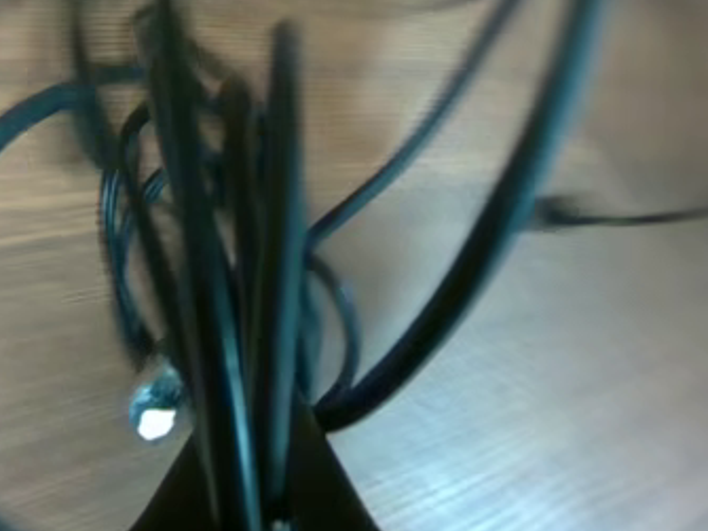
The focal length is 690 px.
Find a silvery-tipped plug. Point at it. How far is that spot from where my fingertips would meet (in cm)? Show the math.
Where the fingertips would meet: at (258, 422), depth ≈ 9.5 cm
Silvery-tipped plug: at (159, 396), depth ≈ 24.9 cm
Ahead = object depth - fingertip depth = 24.9 - 9.5 = 15.4 cm
Right of the fingertips ≈ -3.8 cm
Down from the fingertips ≈ 4.5 cm
Distance = sqrt(ahead^2 + right^2 + down^2) = sqrt(15.4^2 + (-3.8)^2 + 4.5^2) = 16.5 cm
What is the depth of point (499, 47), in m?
0.36
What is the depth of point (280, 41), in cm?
28.4
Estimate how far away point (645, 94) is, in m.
0.44
